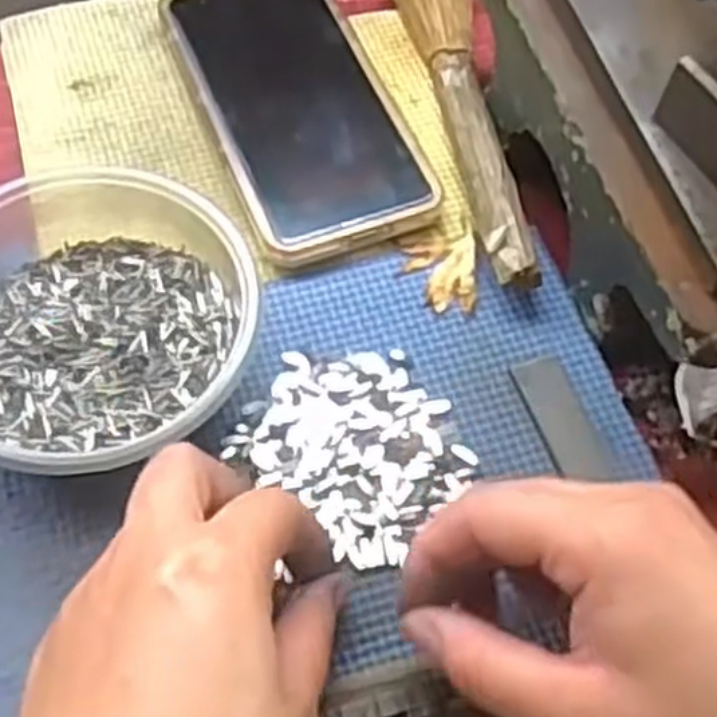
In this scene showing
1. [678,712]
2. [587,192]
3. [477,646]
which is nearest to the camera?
[678,712]

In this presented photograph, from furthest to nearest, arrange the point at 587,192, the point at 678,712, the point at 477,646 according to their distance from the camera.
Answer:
1. the point at 587,192
2. the point at 477,646
3. the point at 678,712

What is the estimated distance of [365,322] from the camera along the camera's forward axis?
39.8cm

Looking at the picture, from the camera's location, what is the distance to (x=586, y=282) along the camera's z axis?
397 mm

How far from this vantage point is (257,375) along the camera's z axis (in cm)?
38.2

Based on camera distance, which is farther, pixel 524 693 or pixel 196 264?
pixel 196 264

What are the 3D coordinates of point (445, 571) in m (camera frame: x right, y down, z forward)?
(0.024, 0.059, 0.293)

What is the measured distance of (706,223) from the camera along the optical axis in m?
0.333

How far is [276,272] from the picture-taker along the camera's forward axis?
0.406m

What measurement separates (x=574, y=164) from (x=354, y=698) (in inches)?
7.83

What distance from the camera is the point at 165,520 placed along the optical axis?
0.291m

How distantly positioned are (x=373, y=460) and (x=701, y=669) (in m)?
0.139

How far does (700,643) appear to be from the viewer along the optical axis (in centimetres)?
25.5

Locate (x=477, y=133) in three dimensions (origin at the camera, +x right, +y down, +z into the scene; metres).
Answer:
(0.049, -0.093, 0.424)

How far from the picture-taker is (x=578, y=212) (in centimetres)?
38.3

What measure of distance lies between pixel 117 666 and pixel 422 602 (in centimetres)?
8.6

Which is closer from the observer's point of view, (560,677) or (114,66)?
(560,677)

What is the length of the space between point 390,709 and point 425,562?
5.5cm

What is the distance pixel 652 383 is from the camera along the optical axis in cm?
39.5

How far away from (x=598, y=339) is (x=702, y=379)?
44mm

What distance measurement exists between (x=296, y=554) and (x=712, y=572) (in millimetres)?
128

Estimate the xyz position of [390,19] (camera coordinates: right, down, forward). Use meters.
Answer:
(0.015, -0.160, 0.483)

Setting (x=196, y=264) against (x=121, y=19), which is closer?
(x=196, y=264)
